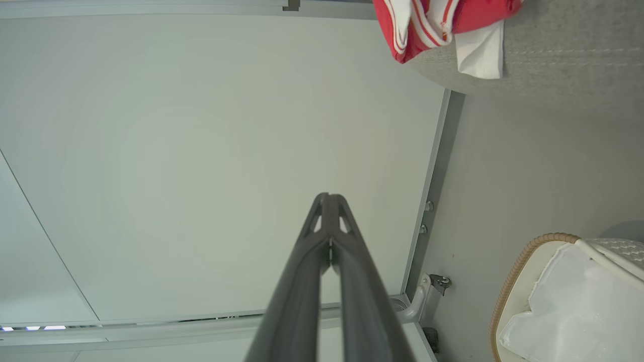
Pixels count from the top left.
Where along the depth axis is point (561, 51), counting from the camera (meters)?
0.145 meters
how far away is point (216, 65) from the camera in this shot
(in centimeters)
57.3 centimeters
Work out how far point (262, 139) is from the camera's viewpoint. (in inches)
26.0 inches
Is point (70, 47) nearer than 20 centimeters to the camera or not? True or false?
false
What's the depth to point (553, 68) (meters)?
0.158 meters
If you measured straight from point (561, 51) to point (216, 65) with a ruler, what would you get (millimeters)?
612 millimeters
